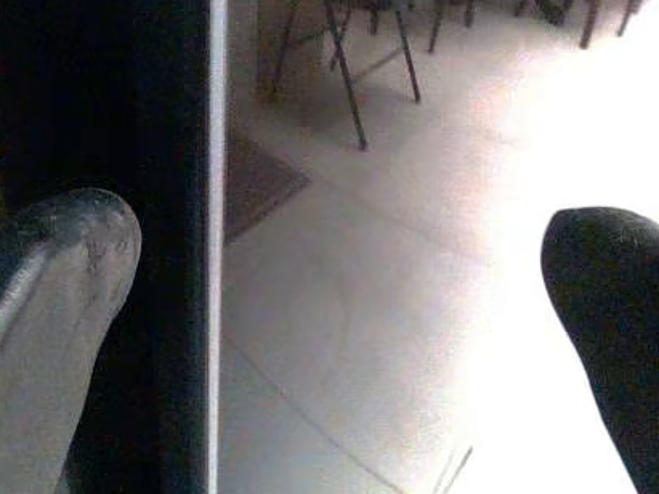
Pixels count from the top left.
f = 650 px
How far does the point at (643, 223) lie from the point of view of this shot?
about 94 mm

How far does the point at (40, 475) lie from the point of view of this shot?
about 72 mm

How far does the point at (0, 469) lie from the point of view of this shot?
about 63 mm

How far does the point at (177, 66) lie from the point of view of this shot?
about 105 mm

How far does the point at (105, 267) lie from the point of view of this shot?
about 87 mm

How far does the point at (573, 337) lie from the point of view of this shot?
about 102 mm

